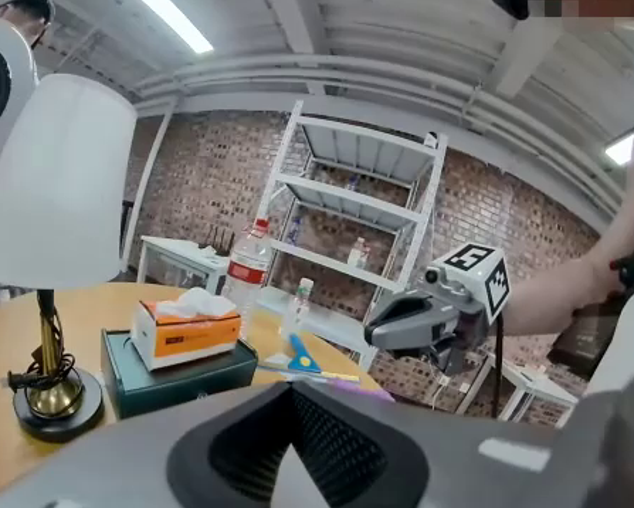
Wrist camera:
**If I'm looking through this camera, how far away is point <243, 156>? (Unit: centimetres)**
209.8 centimetres

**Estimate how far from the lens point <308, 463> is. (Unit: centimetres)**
7.7 centimetres

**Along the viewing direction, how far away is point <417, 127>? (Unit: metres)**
1.814 metres

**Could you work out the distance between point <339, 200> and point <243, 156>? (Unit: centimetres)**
129.1 centimetres

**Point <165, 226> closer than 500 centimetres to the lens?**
yes

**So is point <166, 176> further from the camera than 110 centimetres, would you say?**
yes

